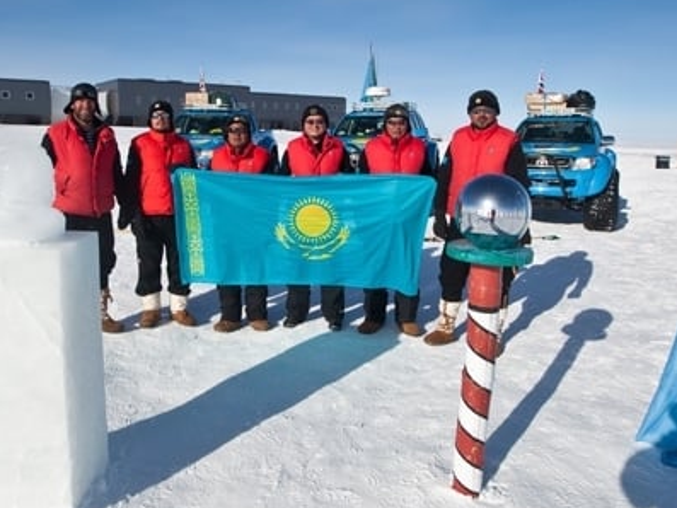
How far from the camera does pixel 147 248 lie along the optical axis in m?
4.71

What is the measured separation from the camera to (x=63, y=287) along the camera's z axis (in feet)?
7.13

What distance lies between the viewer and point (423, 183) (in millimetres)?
4525

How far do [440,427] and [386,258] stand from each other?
5.41 ft

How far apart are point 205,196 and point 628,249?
7.02m

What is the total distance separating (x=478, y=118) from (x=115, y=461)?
3.51 metres

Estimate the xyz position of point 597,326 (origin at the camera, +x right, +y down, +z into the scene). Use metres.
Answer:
(2.50, 0.68, 5.18)

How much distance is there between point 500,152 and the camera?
422 cm

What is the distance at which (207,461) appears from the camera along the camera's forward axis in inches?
115

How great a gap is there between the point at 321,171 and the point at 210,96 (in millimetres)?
9260

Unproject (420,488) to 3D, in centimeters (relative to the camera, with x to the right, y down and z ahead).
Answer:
(41, 117, 275)

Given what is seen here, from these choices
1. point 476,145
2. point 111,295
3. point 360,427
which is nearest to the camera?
point 360,427

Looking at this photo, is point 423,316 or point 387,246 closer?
point 387,246

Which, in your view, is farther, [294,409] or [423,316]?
[423,316]

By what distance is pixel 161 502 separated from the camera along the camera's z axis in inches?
102

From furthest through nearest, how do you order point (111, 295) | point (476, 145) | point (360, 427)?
point (111, 295) > point (476, 145) > point (360, 427)

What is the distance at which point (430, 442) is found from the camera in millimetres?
3174

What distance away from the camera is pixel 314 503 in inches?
103

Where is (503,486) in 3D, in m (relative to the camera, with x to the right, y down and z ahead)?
(0.85, 1.18, 2.79)

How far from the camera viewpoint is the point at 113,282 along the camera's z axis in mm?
6188

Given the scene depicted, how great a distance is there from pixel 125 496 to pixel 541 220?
1039 centimetres

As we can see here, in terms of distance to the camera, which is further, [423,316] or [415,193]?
[423,316]

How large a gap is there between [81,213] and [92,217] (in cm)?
11
